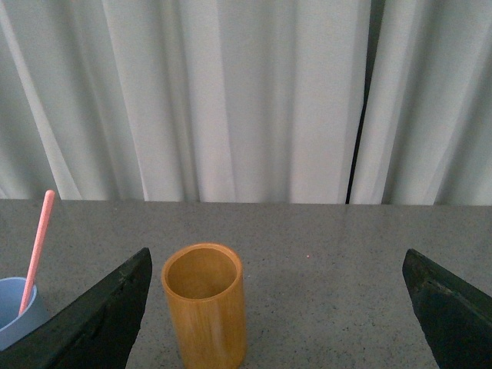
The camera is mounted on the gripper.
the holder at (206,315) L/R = left
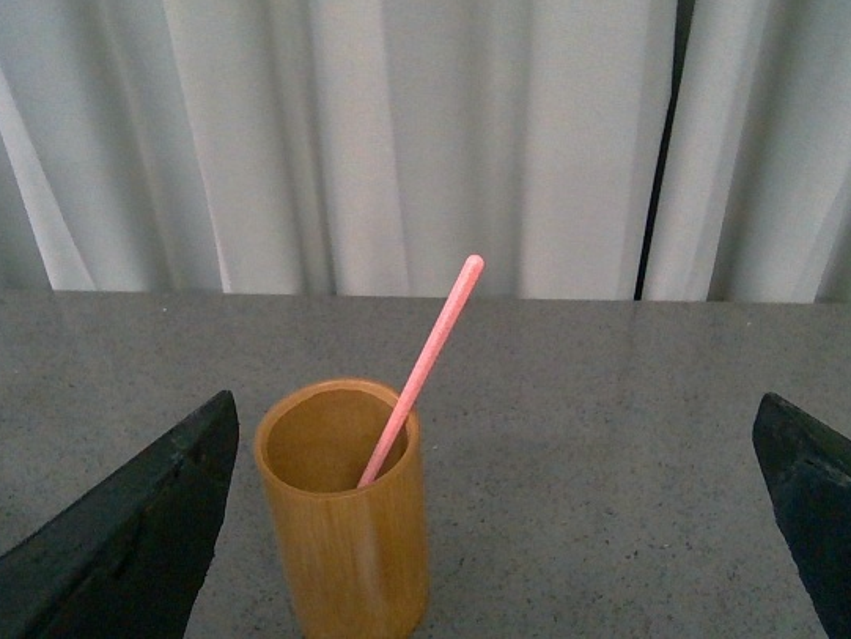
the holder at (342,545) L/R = left
